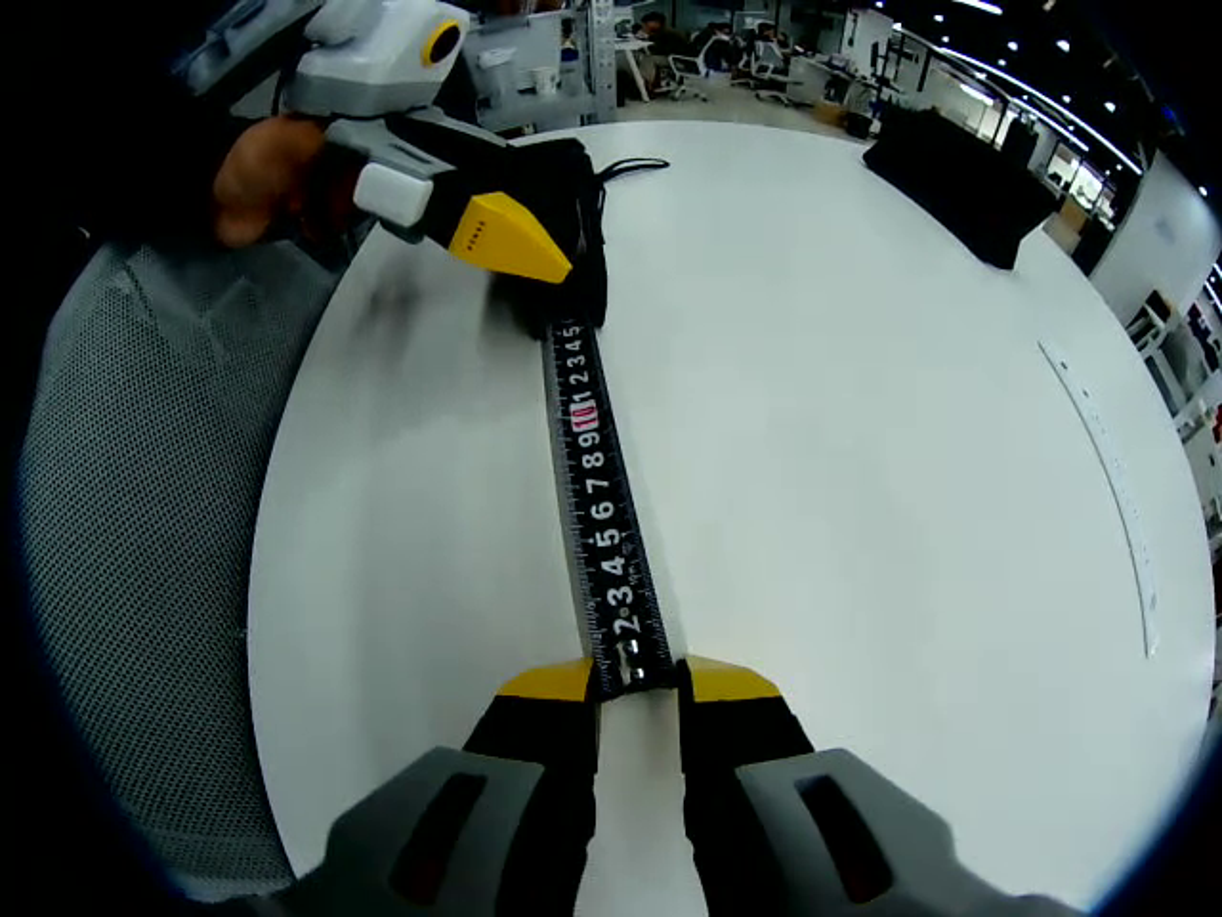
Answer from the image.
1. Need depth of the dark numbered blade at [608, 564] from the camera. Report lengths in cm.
Roughly 12.6 centimeters.
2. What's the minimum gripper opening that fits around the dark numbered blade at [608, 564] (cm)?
About 2.3 centimeters, judging by the image.
